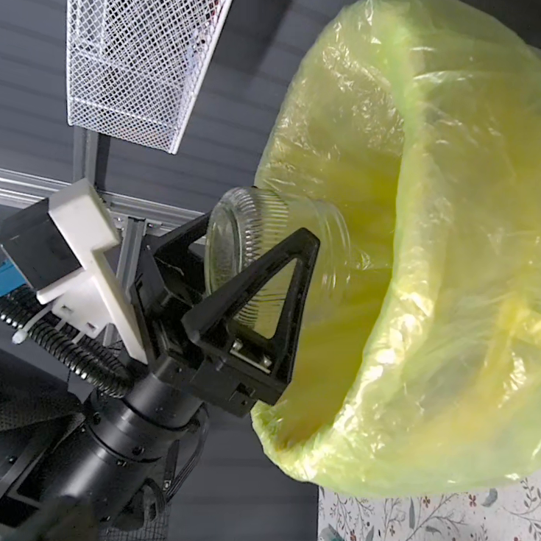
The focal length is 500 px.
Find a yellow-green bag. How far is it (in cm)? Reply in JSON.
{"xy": [507, 175], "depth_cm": 19.7}
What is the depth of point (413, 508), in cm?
62.0
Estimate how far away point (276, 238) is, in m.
0.308
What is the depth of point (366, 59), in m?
0.303
